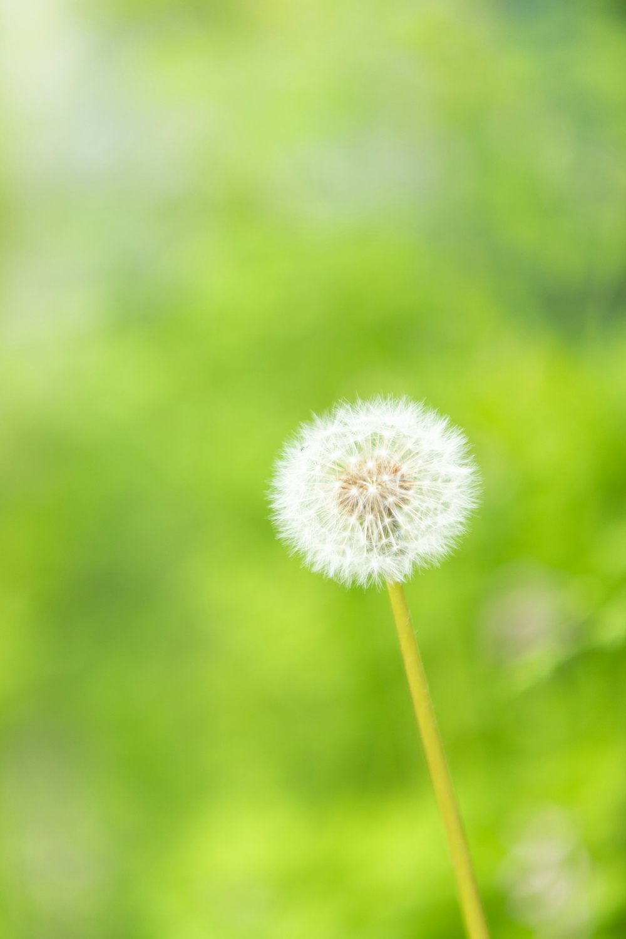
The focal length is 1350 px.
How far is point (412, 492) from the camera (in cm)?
28.6
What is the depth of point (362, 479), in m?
0.284
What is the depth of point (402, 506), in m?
0.280
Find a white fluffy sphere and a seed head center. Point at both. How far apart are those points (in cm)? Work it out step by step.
White fluffy sphere: at (374, 489), depth ≈ 27.9 cm
Seed head center: at (374, 489), depth ≈ 27.9 cm
Gap in the image plane ≈ 0.0 cm
Depth gap = 27.9 - 27.9 = 0.0 cm
Distance = √(gap in the image plane² + depth gap²) = √(0.0² + 0.0²) = 0.0 cm
